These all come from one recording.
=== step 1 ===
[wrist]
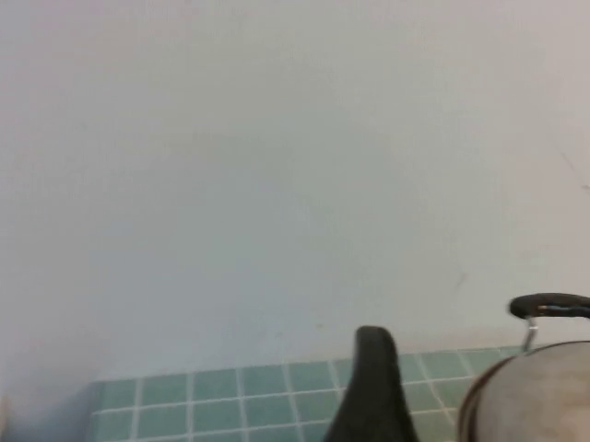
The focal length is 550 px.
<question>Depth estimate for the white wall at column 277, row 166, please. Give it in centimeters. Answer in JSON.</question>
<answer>{"value_cm": 50.5}</answer>
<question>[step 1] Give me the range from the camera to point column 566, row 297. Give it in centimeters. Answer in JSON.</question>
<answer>{"value_cm": 46.6}</answer>
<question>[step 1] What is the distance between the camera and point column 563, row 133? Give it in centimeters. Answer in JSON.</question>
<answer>{"value_cm": 54.9}</answer>
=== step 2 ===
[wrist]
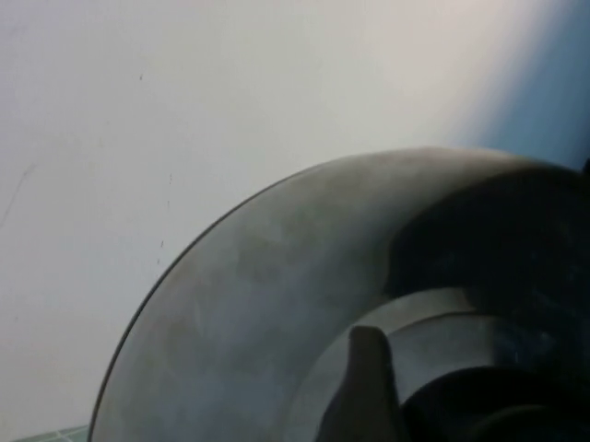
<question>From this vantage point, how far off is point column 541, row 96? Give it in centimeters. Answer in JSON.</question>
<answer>{"value_cm": 82.2}</answer>
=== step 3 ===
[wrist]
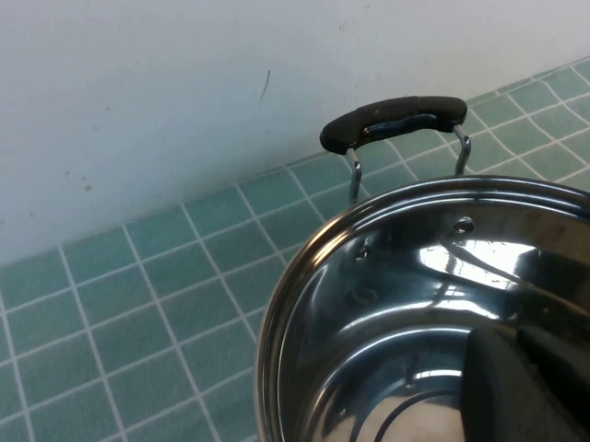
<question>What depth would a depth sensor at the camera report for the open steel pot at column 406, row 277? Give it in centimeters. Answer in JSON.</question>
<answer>{"value_cm": 33.3}</answer>
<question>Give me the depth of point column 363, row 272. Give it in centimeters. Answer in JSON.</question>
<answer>{"value_cm": 31.9}</answer>
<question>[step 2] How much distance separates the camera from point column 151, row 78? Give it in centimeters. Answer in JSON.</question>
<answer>{"value_cm": 45.3}</answer>
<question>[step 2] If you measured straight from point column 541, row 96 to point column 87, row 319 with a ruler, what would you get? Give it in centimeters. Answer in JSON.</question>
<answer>{"value_cm": 69.3}</answer>
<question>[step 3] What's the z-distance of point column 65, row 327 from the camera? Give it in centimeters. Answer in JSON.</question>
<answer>{"value_cm": 40.3}</answer>
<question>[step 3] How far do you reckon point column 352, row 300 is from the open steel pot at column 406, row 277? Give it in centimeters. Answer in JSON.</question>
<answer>{"value_cm": 3.8}</answer>
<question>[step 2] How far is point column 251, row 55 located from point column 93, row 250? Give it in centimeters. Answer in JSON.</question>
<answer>{"value_cm": 22.0}</answer>
